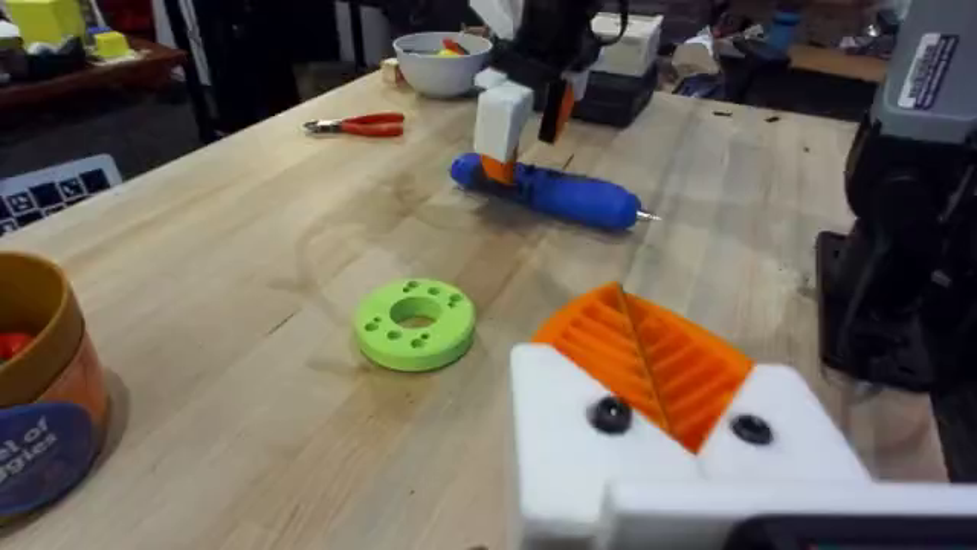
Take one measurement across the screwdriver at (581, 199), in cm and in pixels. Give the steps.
True size ≈ 22.6 cm
Edge pixels: (450, 169), (658, 217)
Size in pixels = √((658 - 450)² + (217 - 169)²) = 213 px
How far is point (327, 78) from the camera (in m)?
2.374
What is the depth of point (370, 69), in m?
2.544
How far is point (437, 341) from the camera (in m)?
0.389
